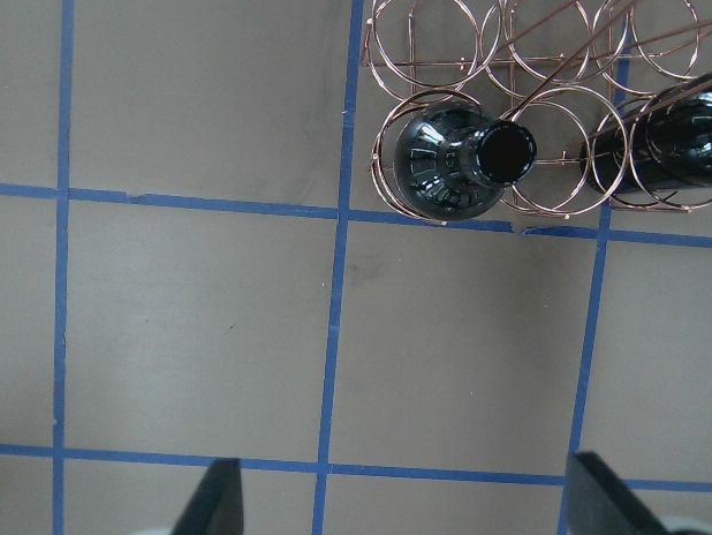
[request] What's the depth of the surface at [583, 193] in this frame?
[reply] Approx. 47 centimeters
[request] Tell me the distance from the viewpoint to the surface at [489, 28].
[reply] Approx. 46 centimeters
[request] Measure the surface at [492, 230] to the surface at [520, 243], straight line.
[reply] Approx. 3 centimeters
[request] the camera and the surface at [520, 243] more than 74 centimeters apart?
[reply] No
[request] How far does the camera sit from the surface at [492, 230]?
[reply] Approx. 48 centimeters
[request] Find the distance between the surface at [362, 17] and the camera.
[reply] Approx. 45 centimeters
[request] Estimate the camera's range to the surface at [553, 456].
[reply] Approx. 51 centimeters
